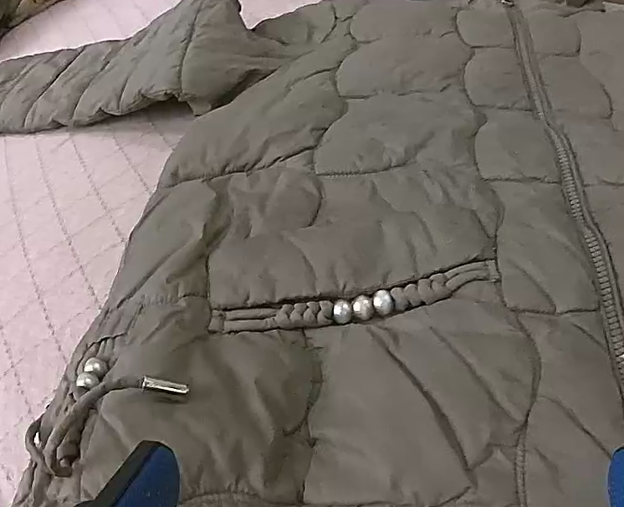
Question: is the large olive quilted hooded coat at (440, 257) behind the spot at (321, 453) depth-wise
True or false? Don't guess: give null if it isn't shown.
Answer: true

